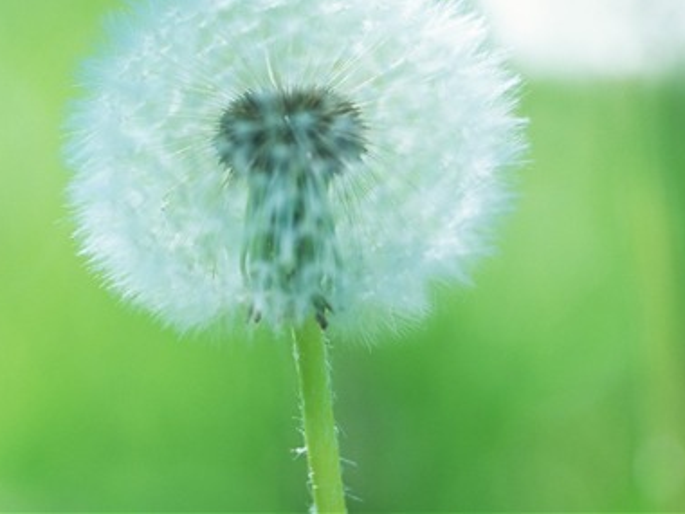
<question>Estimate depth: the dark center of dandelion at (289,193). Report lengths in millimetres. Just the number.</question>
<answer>224</answer>
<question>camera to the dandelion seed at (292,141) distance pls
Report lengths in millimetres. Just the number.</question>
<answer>227</answer>
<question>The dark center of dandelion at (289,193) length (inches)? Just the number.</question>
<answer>0.8</answer>
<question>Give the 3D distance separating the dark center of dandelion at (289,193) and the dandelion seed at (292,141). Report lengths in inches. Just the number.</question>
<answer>0.2</answer>
